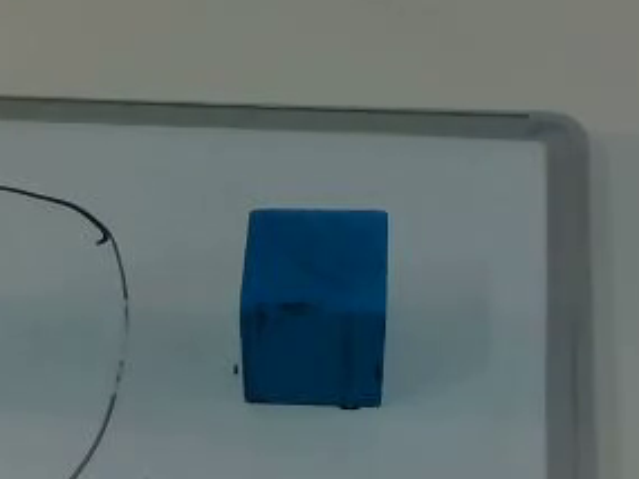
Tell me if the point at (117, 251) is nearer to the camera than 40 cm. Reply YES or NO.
NO.

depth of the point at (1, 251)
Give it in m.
Approximately 0.535 m.

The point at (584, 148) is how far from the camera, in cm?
Approximately 56.7 cm.

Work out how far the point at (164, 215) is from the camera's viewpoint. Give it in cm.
Approximately 54.7 cm.

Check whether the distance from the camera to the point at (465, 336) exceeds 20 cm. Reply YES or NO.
YES.

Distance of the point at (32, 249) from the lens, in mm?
Approximately 535 mm.

